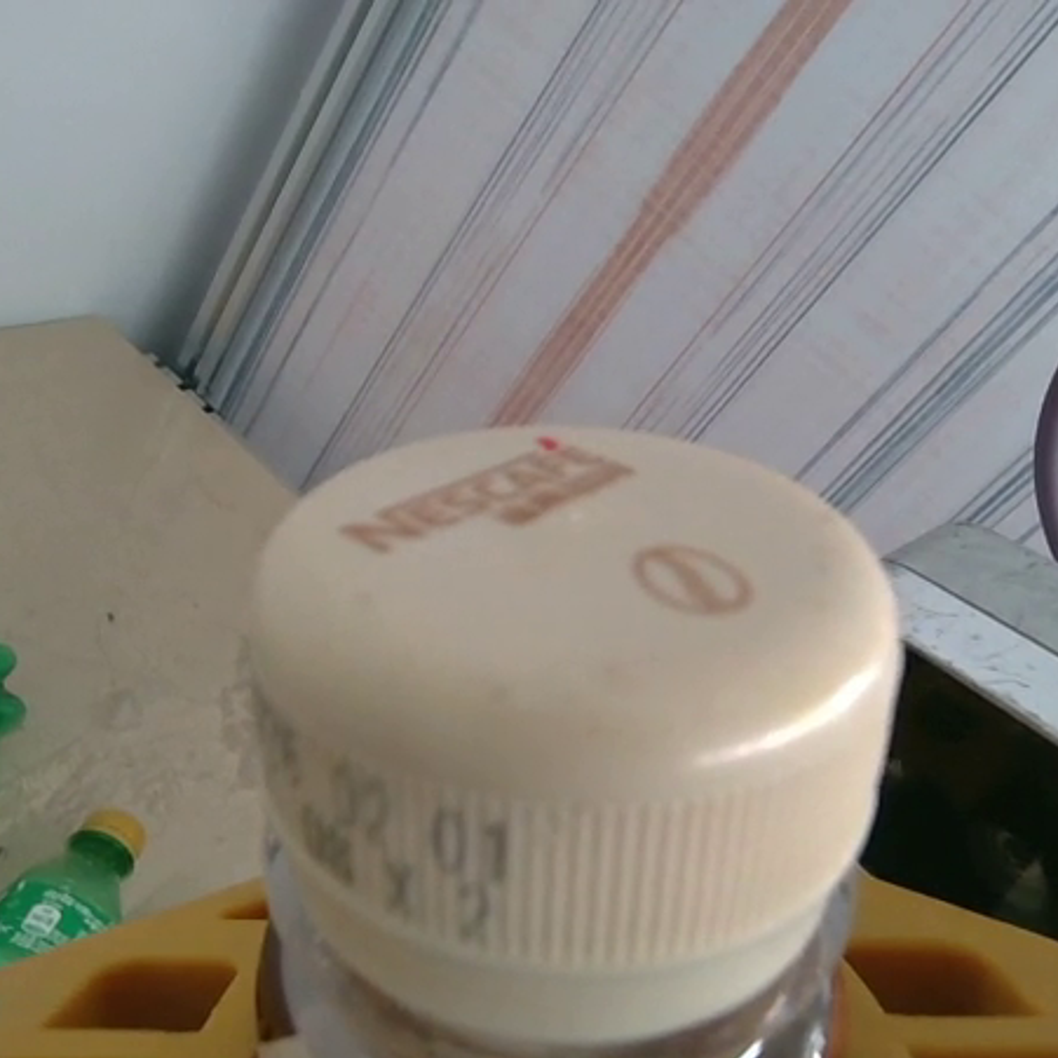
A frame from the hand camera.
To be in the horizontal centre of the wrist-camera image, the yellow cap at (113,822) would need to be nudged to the right.
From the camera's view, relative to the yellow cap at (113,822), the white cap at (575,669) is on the right.
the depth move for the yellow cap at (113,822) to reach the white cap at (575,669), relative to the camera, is closer
